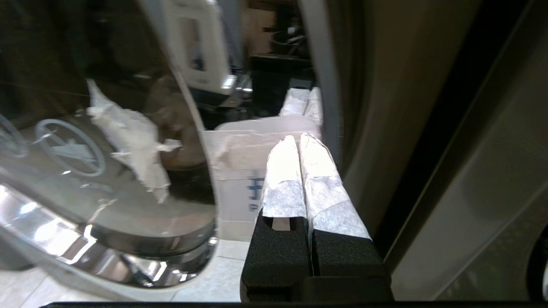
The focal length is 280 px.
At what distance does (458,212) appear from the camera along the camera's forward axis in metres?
0.24

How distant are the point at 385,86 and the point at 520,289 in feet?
0.85

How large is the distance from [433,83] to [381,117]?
45 mm

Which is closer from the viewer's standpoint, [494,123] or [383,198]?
[494,123]

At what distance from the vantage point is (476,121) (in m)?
0.20

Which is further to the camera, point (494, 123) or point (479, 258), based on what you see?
point (479, 258)

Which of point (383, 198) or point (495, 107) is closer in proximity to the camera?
point (495, 107)

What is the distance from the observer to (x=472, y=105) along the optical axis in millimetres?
196

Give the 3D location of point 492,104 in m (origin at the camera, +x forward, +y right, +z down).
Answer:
(0.186, 0.151, -0.034)

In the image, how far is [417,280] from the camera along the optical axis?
12.58 inches

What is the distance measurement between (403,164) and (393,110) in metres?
0.07

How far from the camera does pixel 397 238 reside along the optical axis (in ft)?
1.02

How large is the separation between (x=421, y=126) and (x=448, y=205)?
0.252 ft

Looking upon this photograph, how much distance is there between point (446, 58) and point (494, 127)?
0.195 ft

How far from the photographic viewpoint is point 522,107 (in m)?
0.17

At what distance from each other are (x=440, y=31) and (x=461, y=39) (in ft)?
0.07

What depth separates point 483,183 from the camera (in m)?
0.22

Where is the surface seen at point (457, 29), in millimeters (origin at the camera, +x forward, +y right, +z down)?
(178, 121, -82)

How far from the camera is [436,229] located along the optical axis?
26.6 cm

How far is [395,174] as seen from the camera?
27.8 cm

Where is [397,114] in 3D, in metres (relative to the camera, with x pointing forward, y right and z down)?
(0.223, 0.101, -0.033)
